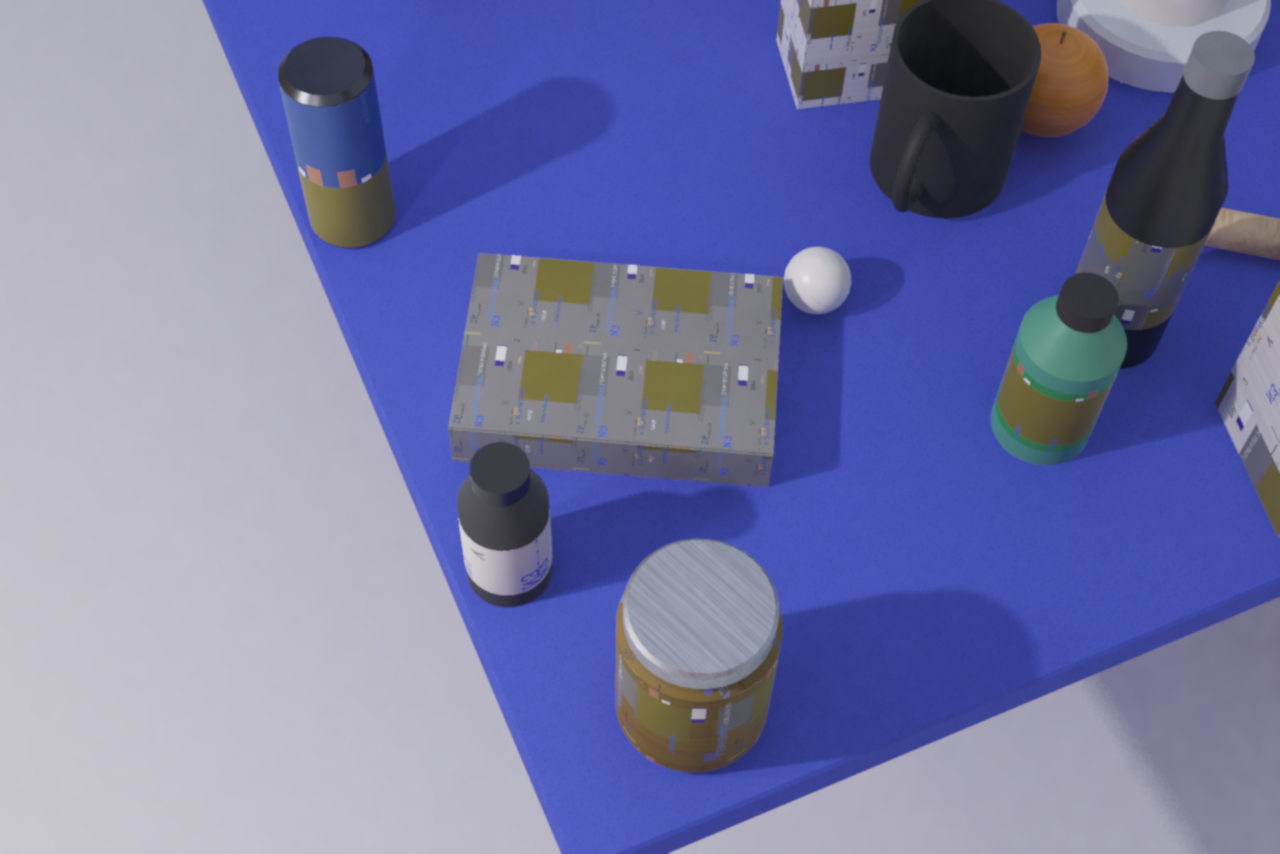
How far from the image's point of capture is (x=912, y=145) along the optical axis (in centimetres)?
101.5

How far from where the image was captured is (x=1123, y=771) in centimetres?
158.6

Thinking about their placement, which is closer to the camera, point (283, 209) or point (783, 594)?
point (783, 594)

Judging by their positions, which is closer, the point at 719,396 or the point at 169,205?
the point at 719,396

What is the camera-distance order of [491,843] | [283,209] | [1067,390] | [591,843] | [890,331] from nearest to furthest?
[591,843], [1067,390], [890,331], [491,843], [283,209]

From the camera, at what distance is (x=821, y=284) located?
102.6 cm

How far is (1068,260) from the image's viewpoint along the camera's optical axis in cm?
108.2

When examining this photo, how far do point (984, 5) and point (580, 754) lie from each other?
0.509 m

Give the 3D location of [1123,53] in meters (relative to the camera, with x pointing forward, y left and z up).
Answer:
(1.139, -0.314, 0.243)

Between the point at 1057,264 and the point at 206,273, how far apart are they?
3.515ft

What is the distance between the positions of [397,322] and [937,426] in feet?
1.066

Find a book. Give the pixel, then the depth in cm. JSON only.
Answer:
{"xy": [621, 369], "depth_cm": 99.1}

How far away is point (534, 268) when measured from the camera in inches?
40.48

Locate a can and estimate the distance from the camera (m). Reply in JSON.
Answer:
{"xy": [338, 140], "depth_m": 0.991}

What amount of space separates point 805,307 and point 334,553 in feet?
2.583

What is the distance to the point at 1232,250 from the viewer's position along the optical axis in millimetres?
1078

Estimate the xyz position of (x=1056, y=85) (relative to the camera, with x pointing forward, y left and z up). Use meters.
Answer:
(1.084, -0.258, 0.211)

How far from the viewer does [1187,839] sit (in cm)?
155.2

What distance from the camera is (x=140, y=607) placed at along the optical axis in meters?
1.658
